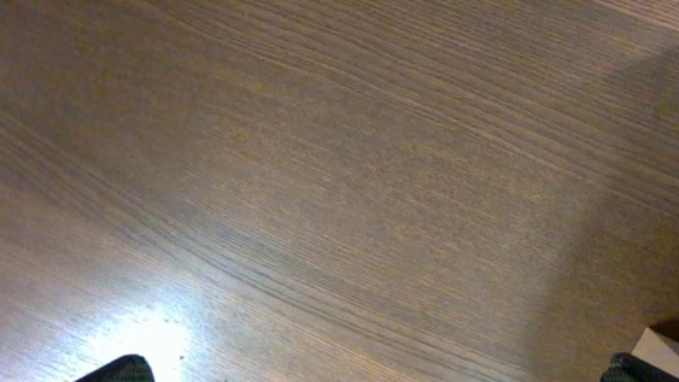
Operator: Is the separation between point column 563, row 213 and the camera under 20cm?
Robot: no
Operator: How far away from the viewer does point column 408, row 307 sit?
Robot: approx. 32.6cm
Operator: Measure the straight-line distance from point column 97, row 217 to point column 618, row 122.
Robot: approx. 39.5cm
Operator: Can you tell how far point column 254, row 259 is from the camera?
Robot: approx. 35.6cm
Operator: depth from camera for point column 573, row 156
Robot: approx. 28.9cm
